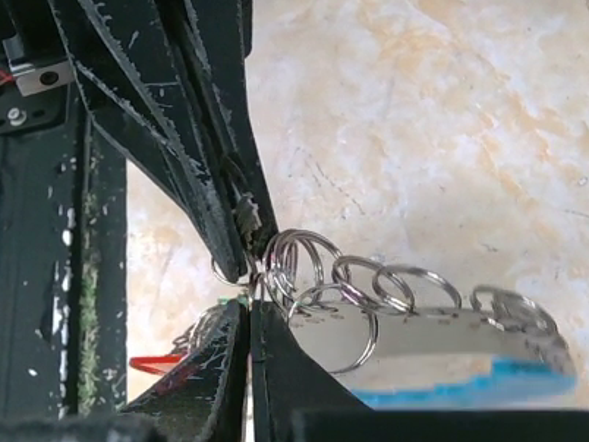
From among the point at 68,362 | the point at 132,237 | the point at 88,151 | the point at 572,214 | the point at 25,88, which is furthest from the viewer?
the point at 88,151

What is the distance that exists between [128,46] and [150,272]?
0.261 meters

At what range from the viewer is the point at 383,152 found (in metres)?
0.379

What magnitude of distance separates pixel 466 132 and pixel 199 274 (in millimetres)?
194

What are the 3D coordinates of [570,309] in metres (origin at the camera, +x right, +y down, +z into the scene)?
(0.151, 0.049, 0.318)

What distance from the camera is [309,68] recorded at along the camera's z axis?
420 millimetres

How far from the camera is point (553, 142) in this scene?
36.0 cm

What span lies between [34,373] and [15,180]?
0.498 ft

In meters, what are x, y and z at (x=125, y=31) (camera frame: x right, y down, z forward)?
(-0.039, -0.044, 0.132)

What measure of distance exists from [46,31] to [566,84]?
32.0 cm

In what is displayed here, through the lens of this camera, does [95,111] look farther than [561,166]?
No

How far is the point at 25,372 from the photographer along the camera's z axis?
1.184ft

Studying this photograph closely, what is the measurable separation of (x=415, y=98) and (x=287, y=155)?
94 millimetres

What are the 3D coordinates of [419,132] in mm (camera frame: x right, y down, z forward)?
(81, -58, 381)

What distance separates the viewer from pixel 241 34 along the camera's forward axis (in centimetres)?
14.2

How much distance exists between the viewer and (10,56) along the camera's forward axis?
6.98 inches

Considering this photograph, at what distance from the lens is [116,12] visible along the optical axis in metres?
0.130

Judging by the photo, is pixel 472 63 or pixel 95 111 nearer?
pixel 95 111

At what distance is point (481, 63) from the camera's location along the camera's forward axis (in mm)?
393

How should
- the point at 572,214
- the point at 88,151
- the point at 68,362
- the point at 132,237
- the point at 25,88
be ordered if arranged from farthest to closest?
the point at 88,151 > the point at 132,237 > the point at 68,362 > the point at 572,214 > the point at 25,88

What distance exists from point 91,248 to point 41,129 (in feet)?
0.358

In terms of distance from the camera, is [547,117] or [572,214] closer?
[572,214]

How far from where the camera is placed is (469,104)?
382 mm
